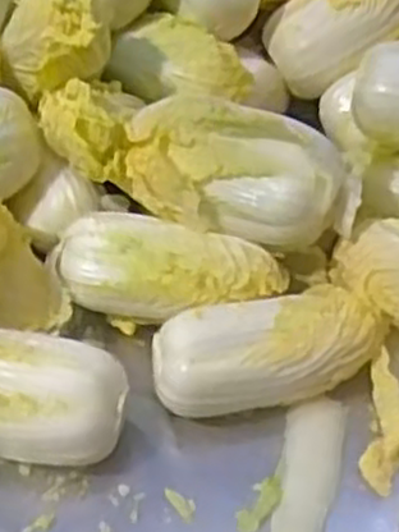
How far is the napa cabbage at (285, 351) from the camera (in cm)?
57.2
